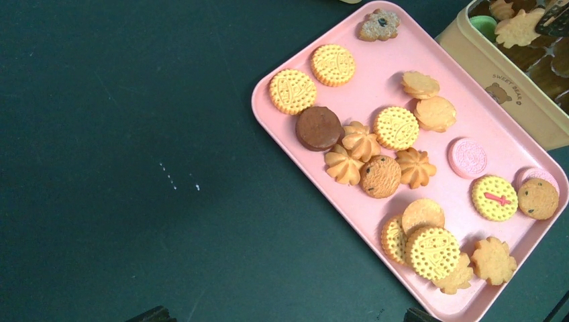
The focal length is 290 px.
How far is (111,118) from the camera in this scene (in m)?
0.278

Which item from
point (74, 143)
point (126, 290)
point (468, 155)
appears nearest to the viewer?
point (126, 290)

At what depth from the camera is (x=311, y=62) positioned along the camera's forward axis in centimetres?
30.9

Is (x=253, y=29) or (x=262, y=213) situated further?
(x=253, y=29)

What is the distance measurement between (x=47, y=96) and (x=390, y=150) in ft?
1.116

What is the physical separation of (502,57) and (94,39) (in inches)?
16.48

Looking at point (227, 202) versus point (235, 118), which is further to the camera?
point (235, 118)

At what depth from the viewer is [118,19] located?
0.304 meters

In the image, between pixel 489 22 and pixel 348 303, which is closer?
pixel 348 303

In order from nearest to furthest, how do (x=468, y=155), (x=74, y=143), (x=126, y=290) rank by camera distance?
1. (x=126, y=290)
2. (x=74, y=143)
3. (x=468, y=155)

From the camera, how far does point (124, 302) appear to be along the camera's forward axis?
244 millimetres

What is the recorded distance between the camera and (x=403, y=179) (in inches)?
11.47

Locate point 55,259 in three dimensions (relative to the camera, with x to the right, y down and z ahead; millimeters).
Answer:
(-197, 81, 245)

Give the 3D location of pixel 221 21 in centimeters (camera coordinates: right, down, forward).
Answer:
(-7.1, -15.5, 31.7)

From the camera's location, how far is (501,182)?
30.2 cm

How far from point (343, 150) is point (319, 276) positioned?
0.120 m

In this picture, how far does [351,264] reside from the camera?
0.896 ft

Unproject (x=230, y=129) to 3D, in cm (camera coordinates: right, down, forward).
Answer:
(-5.6, -3.4, 29.0)

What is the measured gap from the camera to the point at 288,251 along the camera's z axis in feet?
0.883

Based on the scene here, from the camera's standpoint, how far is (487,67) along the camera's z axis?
314mm

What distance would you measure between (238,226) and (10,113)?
0.237m

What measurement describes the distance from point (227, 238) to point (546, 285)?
32.2 centimetres

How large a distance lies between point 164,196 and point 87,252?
7.8cm
